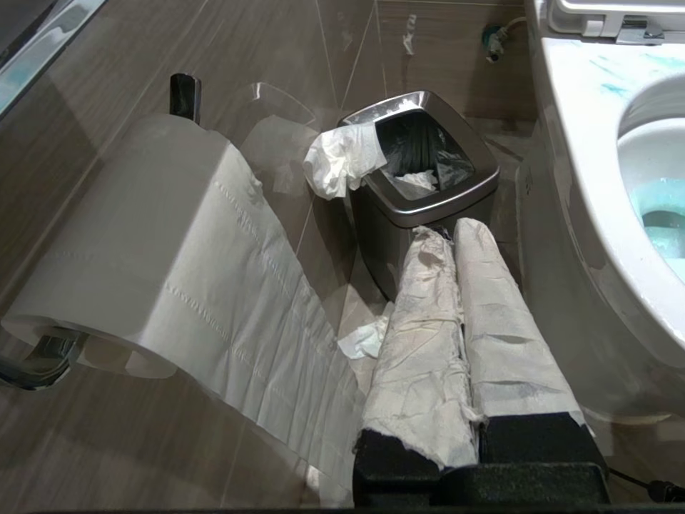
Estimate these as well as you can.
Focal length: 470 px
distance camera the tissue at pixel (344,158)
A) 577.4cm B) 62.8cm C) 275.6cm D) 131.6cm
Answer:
B
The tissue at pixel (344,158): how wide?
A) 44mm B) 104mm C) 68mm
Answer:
B
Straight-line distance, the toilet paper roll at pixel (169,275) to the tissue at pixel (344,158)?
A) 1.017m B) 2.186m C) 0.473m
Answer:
C
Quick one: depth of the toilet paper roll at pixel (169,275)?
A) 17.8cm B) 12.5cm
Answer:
A
